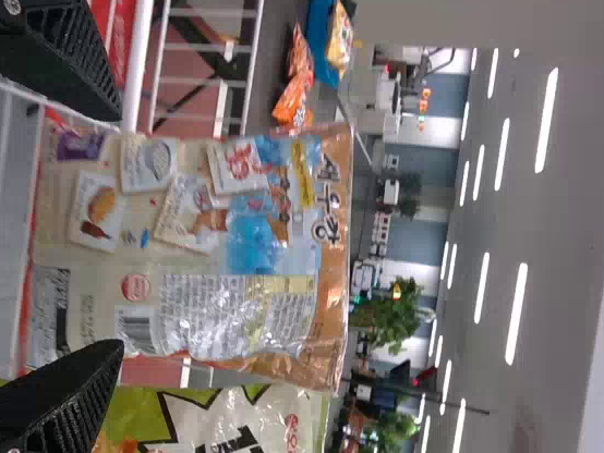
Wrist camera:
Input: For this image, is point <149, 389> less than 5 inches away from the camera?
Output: Nope.
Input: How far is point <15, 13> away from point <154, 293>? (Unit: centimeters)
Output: Straight line: 15.6 centimeters.
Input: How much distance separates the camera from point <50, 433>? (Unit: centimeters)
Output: I'd say 9.6 centimeters.
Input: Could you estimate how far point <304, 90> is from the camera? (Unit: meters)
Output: Approximately 1.291 meters.
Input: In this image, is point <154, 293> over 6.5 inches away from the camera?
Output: Yep.
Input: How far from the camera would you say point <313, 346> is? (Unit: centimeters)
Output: Roughly 25.8 centimeters from the viewpoint.
